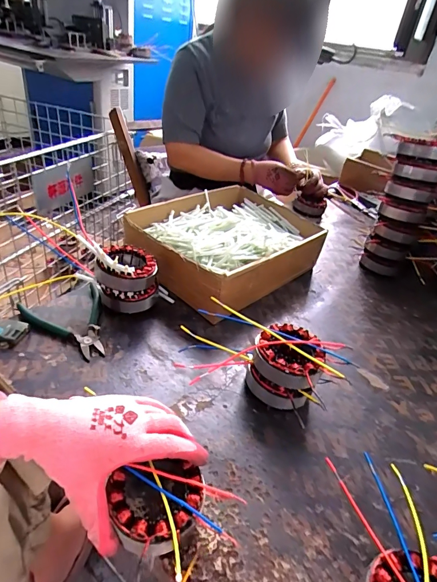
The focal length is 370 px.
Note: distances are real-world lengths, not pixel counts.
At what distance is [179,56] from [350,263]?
680 mm

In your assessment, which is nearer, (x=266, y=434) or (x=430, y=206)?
(x=266, y=434)

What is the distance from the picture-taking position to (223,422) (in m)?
0.43

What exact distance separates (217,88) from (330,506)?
891mm

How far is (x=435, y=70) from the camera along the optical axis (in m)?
1.66

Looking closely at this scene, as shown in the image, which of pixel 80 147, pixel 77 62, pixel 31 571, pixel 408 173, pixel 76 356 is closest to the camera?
pixel 76 356

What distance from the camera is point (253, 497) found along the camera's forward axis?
1.218 ft

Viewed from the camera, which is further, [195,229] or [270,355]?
[195,229]

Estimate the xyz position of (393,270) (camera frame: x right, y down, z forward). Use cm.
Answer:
(37.6, -4.5, 79.6)

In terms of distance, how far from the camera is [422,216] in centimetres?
72.4

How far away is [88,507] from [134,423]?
0.237 ft

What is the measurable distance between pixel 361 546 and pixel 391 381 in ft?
0.80

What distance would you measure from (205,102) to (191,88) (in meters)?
0.06

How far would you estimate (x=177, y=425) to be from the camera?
1.156 feet

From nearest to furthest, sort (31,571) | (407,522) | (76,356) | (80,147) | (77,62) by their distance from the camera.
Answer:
(407,522) → (76,356) → (31,571) → (80,147) → (77,62)

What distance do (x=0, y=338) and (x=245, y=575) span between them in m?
0.39

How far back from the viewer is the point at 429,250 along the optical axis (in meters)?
0.77

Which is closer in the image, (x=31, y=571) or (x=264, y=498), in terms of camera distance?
(x=264, y=498)

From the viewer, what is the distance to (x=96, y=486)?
1.003 feet

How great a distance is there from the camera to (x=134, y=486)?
13.95 inches

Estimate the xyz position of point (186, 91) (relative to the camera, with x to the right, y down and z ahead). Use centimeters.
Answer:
(-8.2, -51.0, 94.3)

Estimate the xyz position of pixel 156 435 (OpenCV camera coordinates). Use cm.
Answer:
(-5.6, 13.0, 33.2)

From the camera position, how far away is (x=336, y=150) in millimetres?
1457
